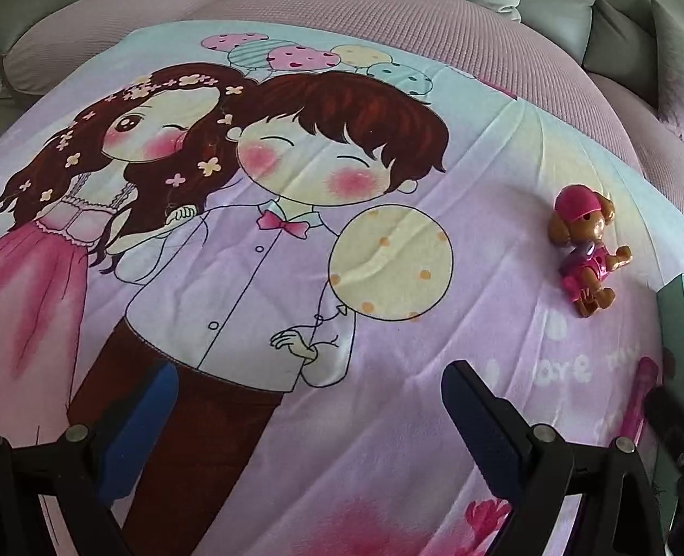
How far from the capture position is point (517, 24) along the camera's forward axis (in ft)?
1.556

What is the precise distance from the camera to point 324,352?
136 mm

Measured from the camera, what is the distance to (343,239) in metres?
0.164

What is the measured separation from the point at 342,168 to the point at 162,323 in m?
0.126

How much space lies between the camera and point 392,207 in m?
0.176

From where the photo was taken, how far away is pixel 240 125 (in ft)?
0.622

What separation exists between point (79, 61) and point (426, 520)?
850 mm

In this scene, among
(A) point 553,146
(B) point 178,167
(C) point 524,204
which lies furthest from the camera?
(A) point 553,146

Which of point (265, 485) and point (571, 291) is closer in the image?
point (265, 485)

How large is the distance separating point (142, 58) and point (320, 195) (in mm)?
258

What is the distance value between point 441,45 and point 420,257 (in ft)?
1.106

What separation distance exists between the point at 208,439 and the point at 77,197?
0.162m

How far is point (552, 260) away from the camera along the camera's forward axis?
0.176 metres

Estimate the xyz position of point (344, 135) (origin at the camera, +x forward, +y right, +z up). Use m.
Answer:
(0.196, 0.003, 0.089)

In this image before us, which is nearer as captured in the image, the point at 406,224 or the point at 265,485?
the point at 265,485

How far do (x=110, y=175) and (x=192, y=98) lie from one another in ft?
0.279

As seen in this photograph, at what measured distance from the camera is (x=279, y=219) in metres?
0.164

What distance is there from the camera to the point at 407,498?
0.111 m

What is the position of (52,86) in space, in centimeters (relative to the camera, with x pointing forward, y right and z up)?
(48.4, -70.2, 48.0)

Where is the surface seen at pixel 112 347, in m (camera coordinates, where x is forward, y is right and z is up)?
(0.120, -0.100, -0.032)

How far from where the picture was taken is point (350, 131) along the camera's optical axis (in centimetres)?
19.8

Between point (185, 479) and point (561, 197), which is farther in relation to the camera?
point (561, 197)

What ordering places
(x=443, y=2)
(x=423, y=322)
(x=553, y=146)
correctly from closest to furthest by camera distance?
(x=423, y=322)
(x=553, y=146)
(x=443, y=2)
